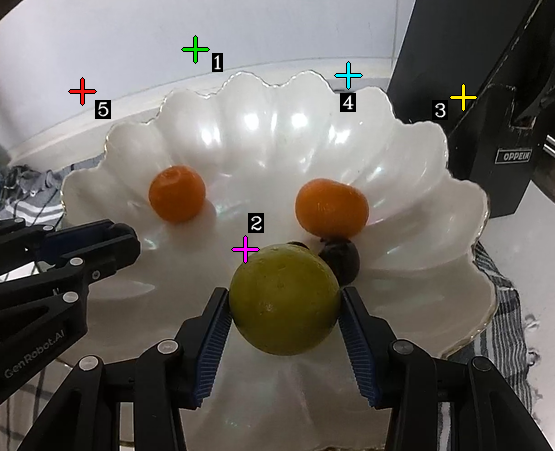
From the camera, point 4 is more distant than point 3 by 13.3 centimeters.
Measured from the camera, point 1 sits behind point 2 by 4.8 centimeters.
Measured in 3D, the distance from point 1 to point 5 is 15.5 centimeters.
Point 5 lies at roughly 25.2 centimeters from the camera.
